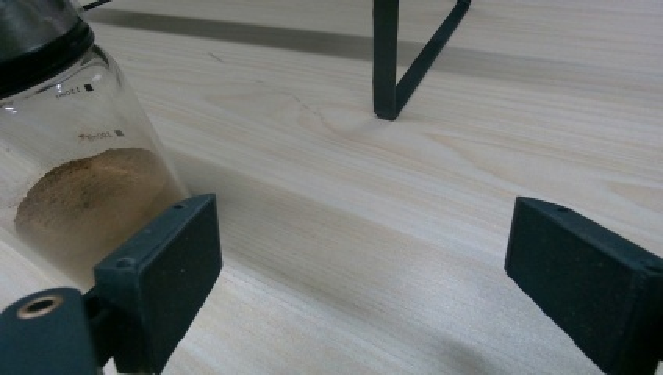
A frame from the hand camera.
Would you say the spot at pixel (574, 114) is behind the spot at pixel (332, 344), depth-wise, from the camera's view? (yes/no)
Yes

How far away does the spot at pixel (33, 192) sit from the point where this was shot?
~0.095 m

I'd like to know the distance between the spot at pixel (332, 344) and the spot at pixel (343, 152).
~0.095 m

Check whether the distance from the camera to the spot at pixel (240, 82) is below 0.2 m. (yes/no)
No

Work out how far the spot at pixel (574, 114) is from the spot at pixel (33, 192).
~0.232 m

